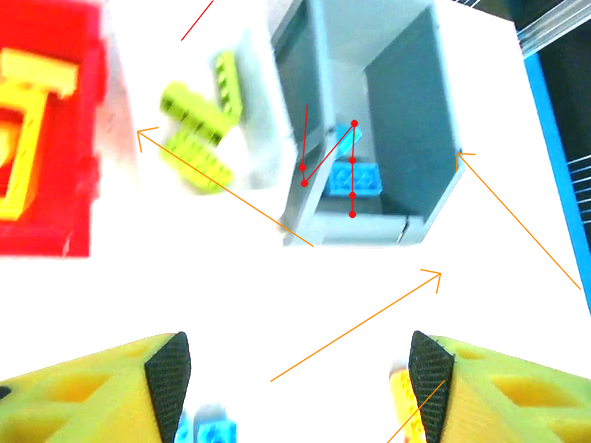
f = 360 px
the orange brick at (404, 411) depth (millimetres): 361
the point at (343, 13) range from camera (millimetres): 365
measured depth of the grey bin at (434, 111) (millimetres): 358
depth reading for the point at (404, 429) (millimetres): 365
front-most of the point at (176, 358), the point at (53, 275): point at (176, 358)
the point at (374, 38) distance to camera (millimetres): 407
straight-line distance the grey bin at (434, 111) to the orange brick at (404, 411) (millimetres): 304
